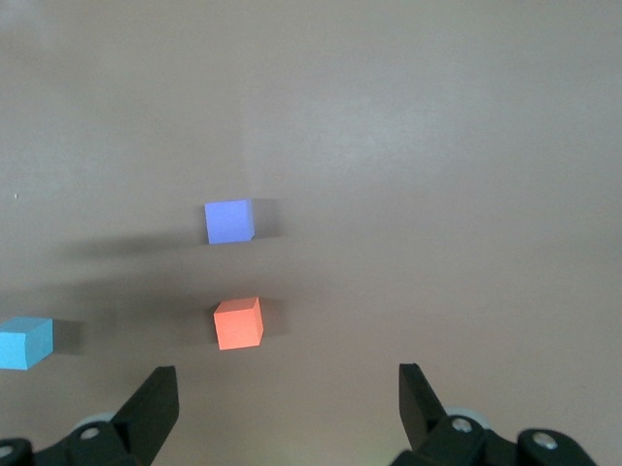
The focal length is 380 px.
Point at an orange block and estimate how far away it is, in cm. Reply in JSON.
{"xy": [238, 322], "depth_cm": 57.6}
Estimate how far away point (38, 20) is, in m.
0.558
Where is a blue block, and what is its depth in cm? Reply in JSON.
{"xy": [26, 337], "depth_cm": 57.3}
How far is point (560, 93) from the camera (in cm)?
58.2
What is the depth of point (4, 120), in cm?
57.9
